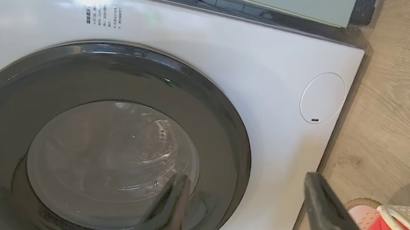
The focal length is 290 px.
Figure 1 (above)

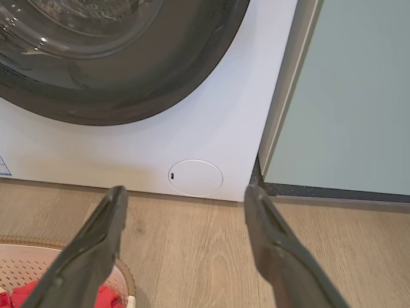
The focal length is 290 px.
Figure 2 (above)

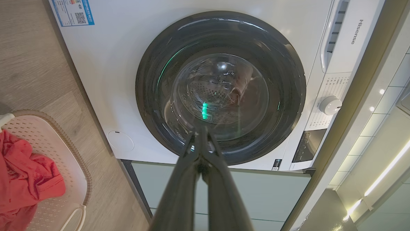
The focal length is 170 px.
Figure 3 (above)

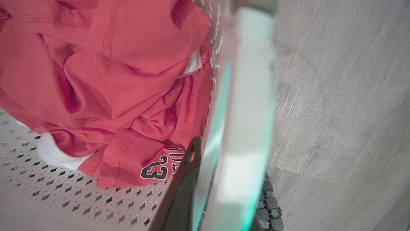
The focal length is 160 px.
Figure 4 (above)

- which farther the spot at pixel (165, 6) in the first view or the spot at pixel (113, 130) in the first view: The spot at pixel (113, 130) in the first view.
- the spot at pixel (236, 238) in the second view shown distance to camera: 24 inches.
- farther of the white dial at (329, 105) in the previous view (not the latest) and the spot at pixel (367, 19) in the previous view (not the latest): The white dial at (329, 105) in the previous view (not the latest).
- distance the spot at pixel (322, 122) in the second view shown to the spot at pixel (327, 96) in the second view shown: 2 inches.
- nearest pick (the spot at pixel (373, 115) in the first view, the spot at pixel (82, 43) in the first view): The spot at pixel (82, 43) in the first view.
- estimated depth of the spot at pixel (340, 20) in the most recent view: 13 inches.
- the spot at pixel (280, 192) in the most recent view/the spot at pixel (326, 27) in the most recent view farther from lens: The spot at pixel (280, 192) in the most recent view.
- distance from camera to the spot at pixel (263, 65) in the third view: 17 inches.
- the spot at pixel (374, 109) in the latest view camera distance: 15 inches.
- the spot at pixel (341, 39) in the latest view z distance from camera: 14 inches.
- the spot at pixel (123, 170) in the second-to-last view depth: 34 inches.
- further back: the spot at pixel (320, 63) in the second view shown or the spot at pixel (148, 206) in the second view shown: The spot at pixel (148, 206) in the second view shown.
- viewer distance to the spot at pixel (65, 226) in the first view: 23 inches.
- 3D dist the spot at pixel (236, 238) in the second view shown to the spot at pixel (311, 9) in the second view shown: 17 inches.
